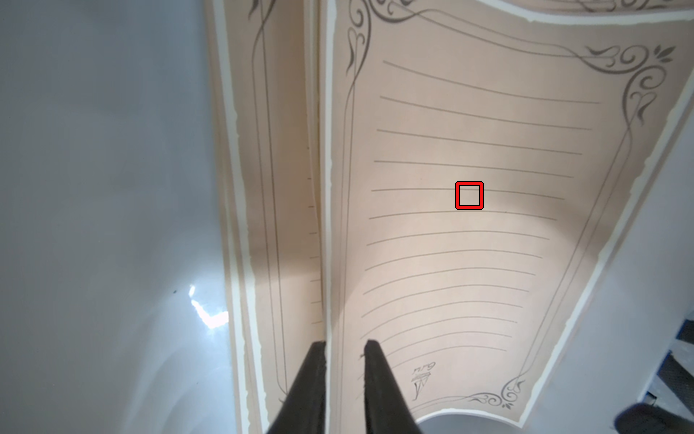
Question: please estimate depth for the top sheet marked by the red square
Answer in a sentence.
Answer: Seen from the camera, the top sheet marked by the red square lies at a depth of 12.6 cm.

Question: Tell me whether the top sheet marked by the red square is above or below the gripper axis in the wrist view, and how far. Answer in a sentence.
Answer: Viewed through the wrist-mounted camera, the top sheet marked by the red square is displaced vertically from the gripper's boresight by 4.0 cm up.

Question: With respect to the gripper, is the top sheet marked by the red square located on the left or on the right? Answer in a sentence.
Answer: To bring the tool in line with the top sheet marked by the red square, nudge it right.

